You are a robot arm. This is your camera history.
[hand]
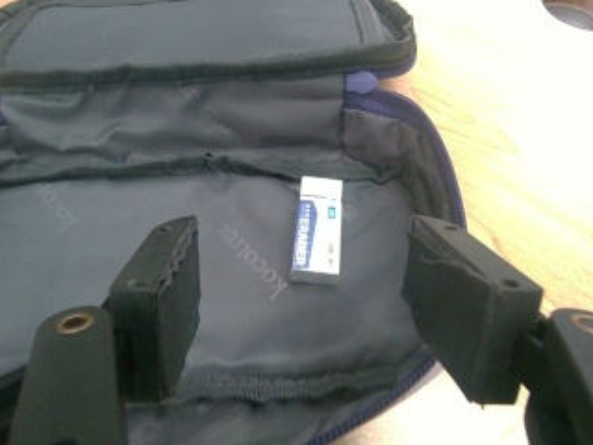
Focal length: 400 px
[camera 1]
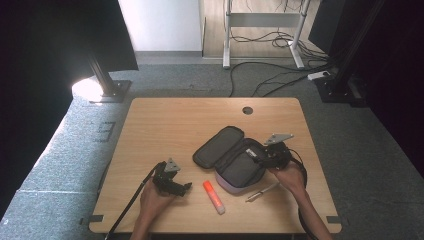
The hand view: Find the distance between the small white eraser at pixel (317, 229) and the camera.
155 mm

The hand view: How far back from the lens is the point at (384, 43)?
171 mm

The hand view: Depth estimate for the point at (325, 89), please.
174 mm

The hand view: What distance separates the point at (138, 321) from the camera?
67 mm

